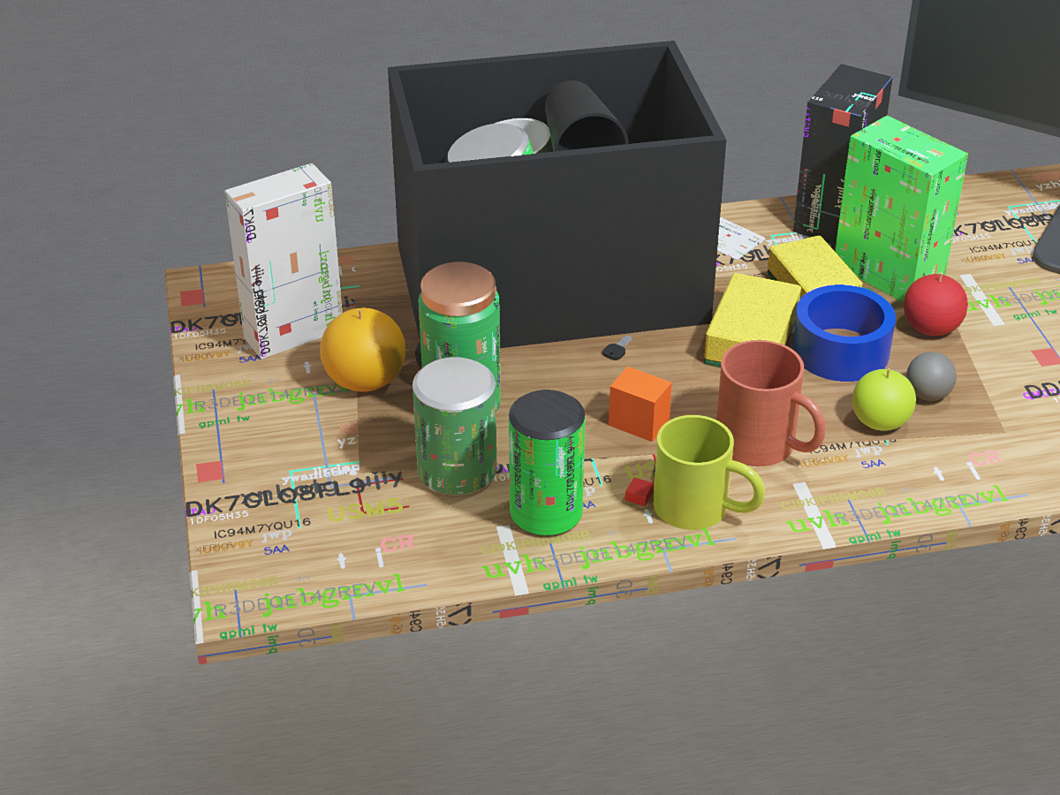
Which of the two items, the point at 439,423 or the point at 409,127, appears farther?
the point at 409,127

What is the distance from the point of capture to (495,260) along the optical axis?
1717 mm

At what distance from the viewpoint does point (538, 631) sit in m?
2.599

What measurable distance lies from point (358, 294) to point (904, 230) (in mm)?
571

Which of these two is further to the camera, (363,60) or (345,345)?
(363,60)

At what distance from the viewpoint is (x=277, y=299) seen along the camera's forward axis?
1.741 metres

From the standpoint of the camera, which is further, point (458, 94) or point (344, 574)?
point (458, 94)

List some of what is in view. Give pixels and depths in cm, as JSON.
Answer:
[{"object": "key", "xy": [617, 349], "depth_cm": 177.9}, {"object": "block", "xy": [639, 404], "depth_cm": 165.5}]

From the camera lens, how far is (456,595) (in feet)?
4.987

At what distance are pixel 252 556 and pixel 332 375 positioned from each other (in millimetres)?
227

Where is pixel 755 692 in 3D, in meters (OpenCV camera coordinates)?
(0.321, 0.421, 2.507)

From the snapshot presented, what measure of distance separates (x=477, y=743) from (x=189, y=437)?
911 millimetres

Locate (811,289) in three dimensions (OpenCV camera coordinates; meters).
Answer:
(0.288, -0.111, 1.804)

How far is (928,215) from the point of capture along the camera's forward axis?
5.818ft

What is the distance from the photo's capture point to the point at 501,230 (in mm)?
1696

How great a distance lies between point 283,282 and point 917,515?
2.125 ft

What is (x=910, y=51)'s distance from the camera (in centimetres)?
191.3

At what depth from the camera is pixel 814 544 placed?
156.8cm
